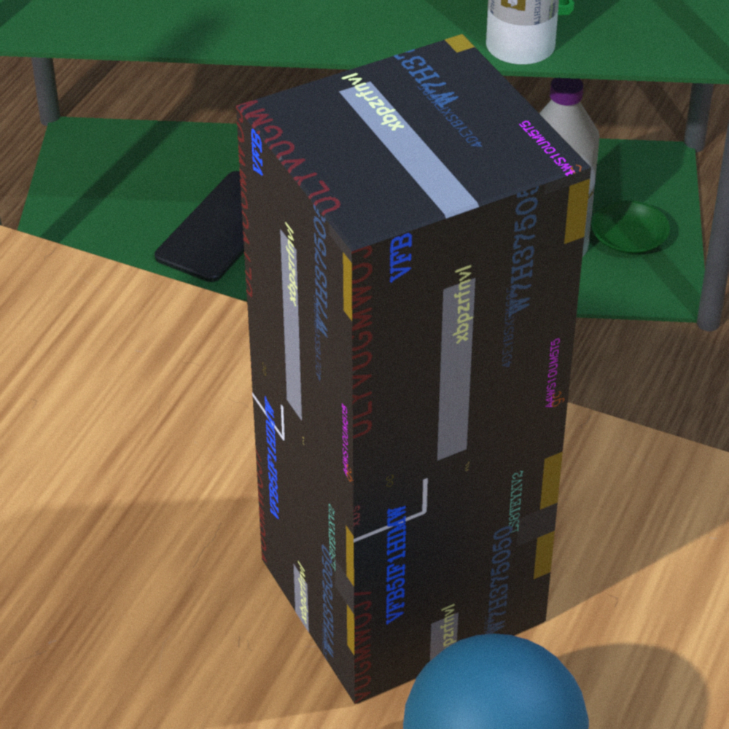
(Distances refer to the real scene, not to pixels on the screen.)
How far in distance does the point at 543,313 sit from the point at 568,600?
5.92 inches

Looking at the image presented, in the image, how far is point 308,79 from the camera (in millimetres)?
2192

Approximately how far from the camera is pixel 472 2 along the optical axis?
70.78 inches

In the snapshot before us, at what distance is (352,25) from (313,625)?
3.835ft

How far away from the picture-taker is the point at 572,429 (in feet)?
2.442

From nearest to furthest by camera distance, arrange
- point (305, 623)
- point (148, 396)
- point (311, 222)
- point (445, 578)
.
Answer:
point (311, 222)
point (445, 578)
point (305, 623)
point (148, 396)

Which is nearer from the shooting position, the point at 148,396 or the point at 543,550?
the point at 543,550

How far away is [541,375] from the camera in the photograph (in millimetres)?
591

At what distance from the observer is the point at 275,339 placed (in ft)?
1.970

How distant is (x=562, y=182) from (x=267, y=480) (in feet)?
0.558

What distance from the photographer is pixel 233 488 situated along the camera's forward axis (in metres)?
0.724

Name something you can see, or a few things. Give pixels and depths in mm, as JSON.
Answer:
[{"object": "box", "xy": [409, 352], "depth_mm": 555}]

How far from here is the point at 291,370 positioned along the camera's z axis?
59.7 centimetres

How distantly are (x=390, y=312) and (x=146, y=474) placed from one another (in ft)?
0.702

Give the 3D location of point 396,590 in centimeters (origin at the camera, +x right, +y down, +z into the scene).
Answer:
(1.0, 7.0, 62.6)

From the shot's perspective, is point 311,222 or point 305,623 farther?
point 305,623

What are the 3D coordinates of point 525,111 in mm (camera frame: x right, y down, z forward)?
(45, -70, 558)

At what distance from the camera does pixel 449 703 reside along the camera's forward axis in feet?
1.950
